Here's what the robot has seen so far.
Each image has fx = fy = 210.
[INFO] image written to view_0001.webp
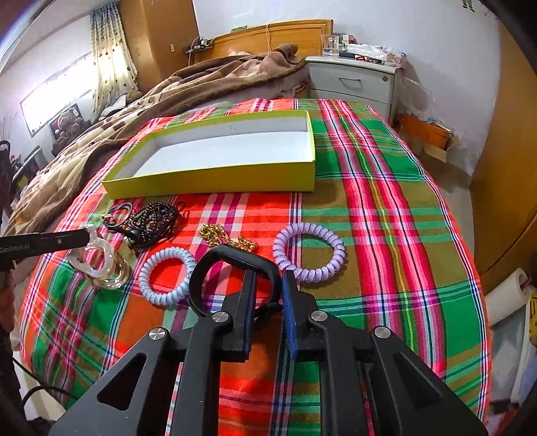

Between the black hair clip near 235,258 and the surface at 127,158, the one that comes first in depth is the black hair clip near 235,258.
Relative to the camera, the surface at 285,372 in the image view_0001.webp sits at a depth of 9.8 cm.
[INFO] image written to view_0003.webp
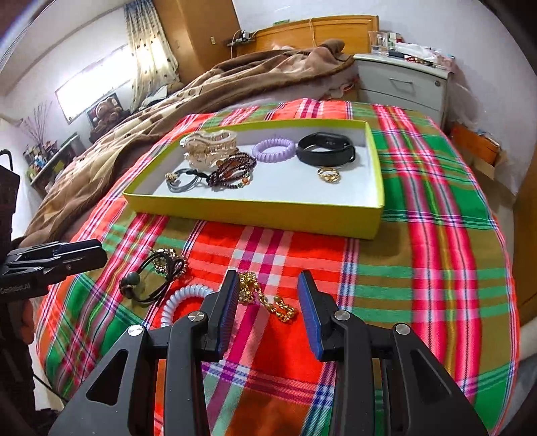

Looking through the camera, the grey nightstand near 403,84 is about 52.0 cm away.
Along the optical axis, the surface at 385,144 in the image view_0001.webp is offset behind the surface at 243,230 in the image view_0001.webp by 6.7 cm.
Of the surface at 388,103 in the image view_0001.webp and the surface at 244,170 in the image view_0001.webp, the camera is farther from the surface at 388,103 in the image view_0001.webp.
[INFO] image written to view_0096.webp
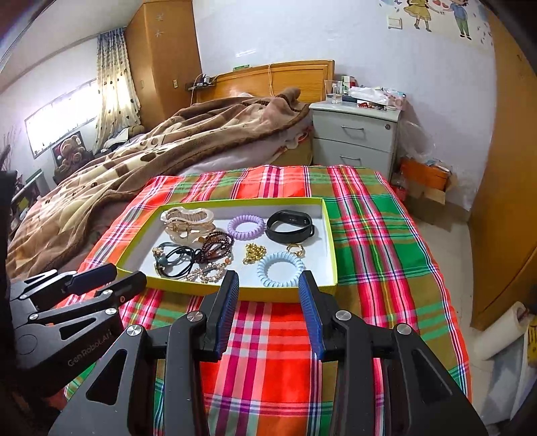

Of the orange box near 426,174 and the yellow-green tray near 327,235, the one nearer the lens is the yellow-green tray.
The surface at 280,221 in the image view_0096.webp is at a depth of 30.6 cm.
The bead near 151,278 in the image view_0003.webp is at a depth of 16.2 cm.
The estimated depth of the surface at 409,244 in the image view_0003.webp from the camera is 13.0 cm.
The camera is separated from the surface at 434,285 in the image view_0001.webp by 11.5 cm.
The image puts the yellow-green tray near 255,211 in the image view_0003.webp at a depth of 15.3 cm.
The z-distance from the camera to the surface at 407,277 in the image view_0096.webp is 20.2 cm.
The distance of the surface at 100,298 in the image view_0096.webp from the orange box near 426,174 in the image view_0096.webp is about 122.0 cm.
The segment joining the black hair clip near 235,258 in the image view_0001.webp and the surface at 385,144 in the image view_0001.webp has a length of 25.8 cm.
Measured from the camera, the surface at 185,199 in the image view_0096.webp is 39.3 cm away.
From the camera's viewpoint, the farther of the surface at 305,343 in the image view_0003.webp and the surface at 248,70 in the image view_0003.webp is the surface at 248,70 in the image view_0003.webp.
